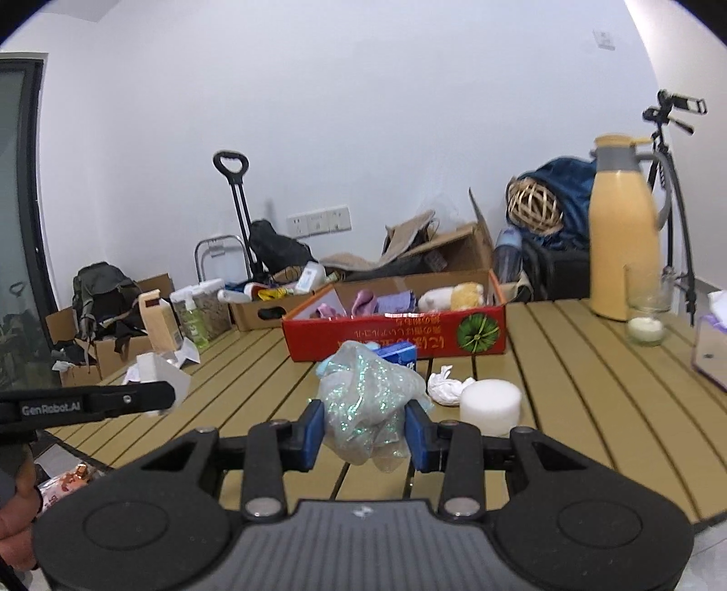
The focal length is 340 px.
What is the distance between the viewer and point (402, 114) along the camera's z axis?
1019 mm

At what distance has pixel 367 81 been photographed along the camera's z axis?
0.99m

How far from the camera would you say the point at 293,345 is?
0.51 m

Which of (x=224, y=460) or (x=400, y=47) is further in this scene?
(x=400, y=47)

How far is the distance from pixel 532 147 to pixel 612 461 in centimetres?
111.2

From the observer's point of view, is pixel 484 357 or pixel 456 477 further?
pixel 484 357

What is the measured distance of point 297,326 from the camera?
49.4 cm

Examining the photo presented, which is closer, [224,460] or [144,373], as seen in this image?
[224,460]

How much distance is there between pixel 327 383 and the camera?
14.0 cm

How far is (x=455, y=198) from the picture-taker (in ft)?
3.57

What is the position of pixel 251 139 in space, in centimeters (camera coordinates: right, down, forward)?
(-46.2, -77.3, 116.6)

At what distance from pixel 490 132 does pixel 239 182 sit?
2.899ft

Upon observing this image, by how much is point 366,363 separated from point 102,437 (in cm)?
46.7

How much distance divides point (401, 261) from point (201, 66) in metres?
1.38

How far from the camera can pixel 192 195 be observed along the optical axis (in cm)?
130.3

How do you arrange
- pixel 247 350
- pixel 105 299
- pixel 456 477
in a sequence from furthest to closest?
1. pixel 105 299
2. pixel 247 350
3. pixel 456 477

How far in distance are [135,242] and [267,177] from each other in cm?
87.1

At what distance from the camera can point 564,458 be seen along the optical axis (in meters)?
0.07

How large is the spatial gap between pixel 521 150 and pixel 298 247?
0.85 meters

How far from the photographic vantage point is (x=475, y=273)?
61.1 centimetres

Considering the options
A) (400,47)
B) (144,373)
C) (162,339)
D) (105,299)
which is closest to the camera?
(144,373)

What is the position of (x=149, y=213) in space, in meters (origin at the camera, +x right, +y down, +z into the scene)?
(-1.076, -0.580, 1.374)

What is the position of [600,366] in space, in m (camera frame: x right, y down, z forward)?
(0.290, 0.045, 0.343)
